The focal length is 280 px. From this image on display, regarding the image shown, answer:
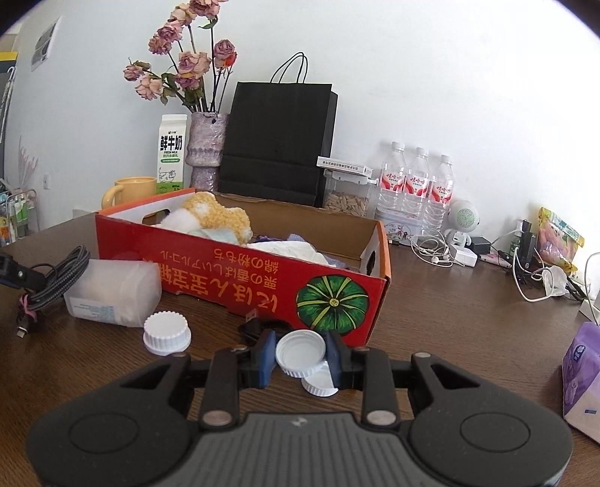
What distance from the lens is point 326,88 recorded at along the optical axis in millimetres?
517

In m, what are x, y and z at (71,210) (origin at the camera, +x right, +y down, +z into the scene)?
(-1.177, -0.309, 1.045)

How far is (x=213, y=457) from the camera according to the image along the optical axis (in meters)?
0.042

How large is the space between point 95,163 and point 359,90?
1087 mm

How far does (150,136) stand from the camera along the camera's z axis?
79.4 cm

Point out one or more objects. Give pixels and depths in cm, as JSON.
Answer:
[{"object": "ribbed white lid", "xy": [167, 333], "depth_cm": 19.3}, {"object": "yellow-and-white plush toy", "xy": [214, 219], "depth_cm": 33.2}, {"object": "red cardboard box", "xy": [240, 277], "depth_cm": 23.7}, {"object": "smaller white cap", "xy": [319, 386], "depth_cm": 18.1}, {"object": "white screw cap", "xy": [300, 352], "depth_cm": 11.9}, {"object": "translucent plastic container", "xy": [113, 292], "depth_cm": 19.3}]

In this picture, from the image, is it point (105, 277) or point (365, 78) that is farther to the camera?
point (365, 78)

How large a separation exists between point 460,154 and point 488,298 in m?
0.409

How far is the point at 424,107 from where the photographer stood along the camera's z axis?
56.9 cm

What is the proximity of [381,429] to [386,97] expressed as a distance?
74.3 centimetres

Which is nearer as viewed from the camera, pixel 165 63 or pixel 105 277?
pixel 105 277

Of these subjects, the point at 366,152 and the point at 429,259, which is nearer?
the point at 429,259

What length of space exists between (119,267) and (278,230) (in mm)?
275

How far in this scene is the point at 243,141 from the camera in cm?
62.1

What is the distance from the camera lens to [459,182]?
0.612 meters

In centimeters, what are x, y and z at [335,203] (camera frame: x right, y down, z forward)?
(7.7, -14.8, 60.6)

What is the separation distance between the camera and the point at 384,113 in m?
0.605

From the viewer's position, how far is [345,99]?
61.6cm
